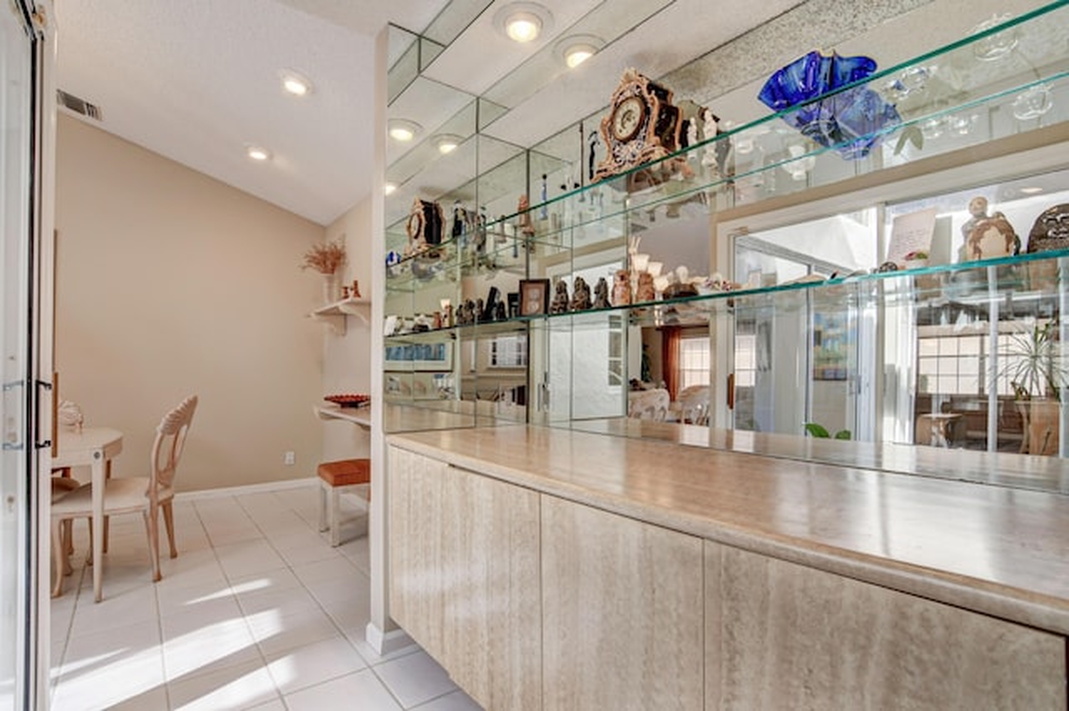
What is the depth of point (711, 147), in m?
1.565
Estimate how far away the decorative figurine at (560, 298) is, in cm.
215.5
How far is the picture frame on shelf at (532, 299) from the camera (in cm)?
227.2
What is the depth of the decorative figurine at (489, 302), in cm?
239.5
